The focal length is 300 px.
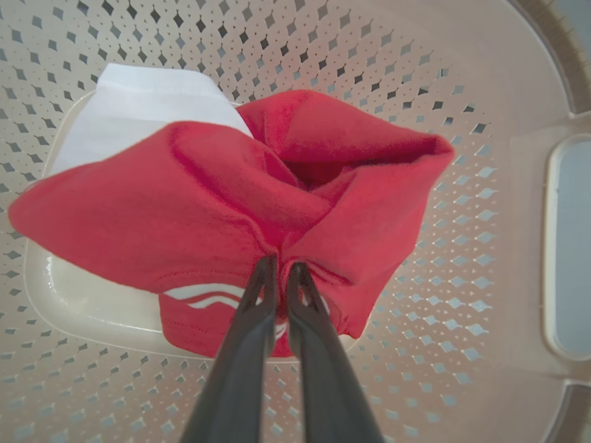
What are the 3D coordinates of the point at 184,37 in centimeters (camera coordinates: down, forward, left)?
(-10.5, 16.6, 6.3)

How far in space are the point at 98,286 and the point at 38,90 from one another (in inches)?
5.20

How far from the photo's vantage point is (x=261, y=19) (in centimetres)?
15.4

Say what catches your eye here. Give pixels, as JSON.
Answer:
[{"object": "red garment", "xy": [189, 203]}, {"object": "basket", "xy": [447, 307]}]

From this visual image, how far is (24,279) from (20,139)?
90 millimetres

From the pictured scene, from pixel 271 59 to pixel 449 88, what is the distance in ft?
0.33

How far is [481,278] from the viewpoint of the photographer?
151 mm

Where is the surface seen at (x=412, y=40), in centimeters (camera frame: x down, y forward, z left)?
(-9.1, 14.9, -5.9)

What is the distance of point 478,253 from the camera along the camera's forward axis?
6.07 inches

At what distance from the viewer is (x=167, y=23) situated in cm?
15.8

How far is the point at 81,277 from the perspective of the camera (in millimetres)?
200

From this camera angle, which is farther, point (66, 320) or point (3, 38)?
point (66, 320)

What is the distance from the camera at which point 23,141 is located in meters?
0.18

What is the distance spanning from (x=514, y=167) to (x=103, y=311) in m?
0.26

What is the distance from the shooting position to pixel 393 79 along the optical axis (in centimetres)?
16.7

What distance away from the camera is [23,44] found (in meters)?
0.15
